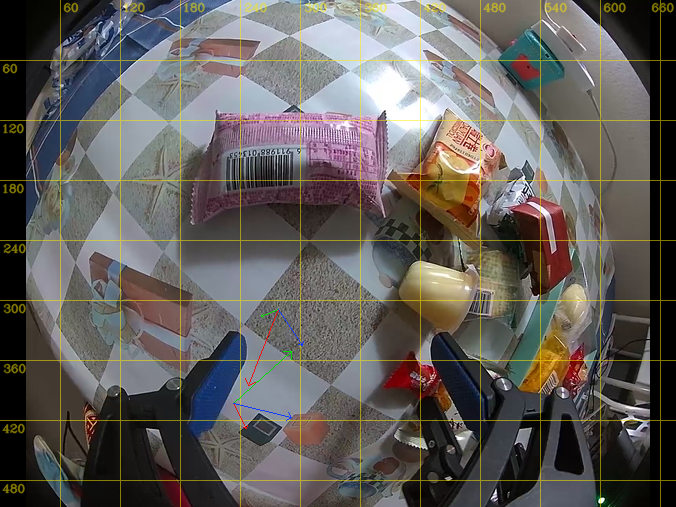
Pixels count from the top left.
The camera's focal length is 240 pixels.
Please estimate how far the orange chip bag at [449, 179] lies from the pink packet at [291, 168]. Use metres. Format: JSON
{"value_m": 0.087}
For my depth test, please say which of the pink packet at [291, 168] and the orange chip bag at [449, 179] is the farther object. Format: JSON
{"value": "orange chip bag"}
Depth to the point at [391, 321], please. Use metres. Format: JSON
{"value_m": 0.148}
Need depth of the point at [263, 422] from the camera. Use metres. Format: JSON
{"value_m": 0.129}
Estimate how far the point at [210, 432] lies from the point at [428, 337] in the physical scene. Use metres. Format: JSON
{"value_m": 0.169}
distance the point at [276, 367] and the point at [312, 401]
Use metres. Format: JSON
{"value_m": 0.034}
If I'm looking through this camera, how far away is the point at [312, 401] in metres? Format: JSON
{"value_m": 0.137}
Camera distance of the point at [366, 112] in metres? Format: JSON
{"value_m": 0.142}
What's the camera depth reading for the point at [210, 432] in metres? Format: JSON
{"value_m": 0.120}
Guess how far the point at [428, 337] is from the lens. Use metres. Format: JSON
{"value_m": 0.156}
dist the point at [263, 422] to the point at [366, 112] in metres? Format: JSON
{"value_m": 0.223}
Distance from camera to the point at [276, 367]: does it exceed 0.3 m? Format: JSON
{"value": false}
